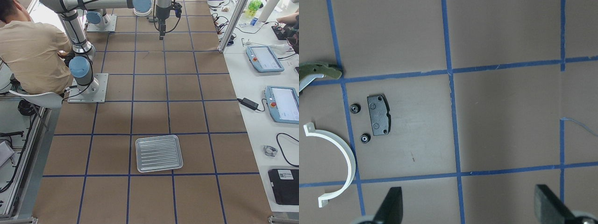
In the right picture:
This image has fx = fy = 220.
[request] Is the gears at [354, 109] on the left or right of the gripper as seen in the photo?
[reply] Left
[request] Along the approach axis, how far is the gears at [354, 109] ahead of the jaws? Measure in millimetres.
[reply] 326 millimetres
